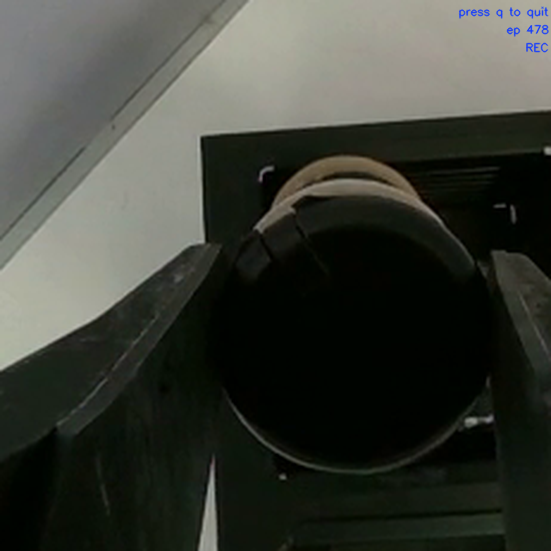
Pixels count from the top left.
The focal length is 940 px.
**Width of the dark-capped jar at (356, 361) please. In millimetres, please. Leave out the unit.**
41

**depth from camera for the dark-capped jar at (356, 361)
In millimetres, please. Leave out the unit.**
136

